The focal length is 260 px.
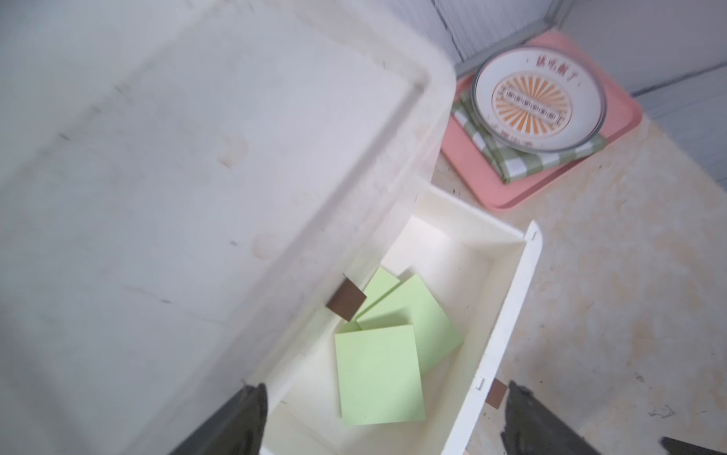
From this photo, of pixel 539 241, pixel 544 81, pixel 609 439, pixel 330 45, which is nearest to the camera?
pixel 330 45

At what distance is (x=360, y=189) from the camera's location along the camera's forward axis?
116mm

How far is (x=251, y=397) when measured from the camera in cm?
8.1

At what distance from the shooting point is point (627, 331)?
0.318 metres

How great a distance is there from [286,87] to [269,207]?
0.065m

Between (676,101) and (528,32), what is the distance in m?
0.253

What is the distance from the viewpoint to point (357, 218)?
4.52 inches

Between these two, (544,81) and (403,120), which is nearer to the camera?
(403,120)

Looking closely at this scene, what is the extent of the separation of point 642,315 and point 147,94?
533 millimetres

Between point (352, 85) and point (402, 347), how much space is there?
20.5cm

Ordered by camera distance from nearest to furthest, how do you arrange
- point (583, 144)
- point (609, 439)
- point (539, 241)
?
point (539, 241)
point (609, 439)
point (583, 144)

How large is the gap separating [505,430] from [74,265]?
18.1 cm

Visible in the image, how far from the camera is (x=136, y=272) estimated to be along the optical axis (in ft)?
0.376

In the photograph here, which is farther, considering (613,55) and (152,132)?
(613,55)

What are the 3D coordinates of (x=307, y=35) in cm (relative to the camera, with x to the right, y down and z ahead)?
(-3.1, -10.1, 15.5)

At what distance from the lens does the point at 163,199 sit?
0.125 metres

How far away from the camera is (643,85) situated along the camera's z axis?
43.2 centimetres

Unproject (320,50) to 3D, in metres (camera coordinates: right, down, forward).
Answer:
(-0.024, -0.091, 0.152)

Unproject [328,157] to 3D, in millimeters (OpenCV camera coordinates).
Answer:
(-17, -32, 133)

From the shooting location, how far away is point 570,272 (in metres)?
0.346

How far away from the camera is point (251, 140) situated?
0.136m

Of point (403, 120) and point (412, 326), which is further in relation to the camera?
point (412, 326)
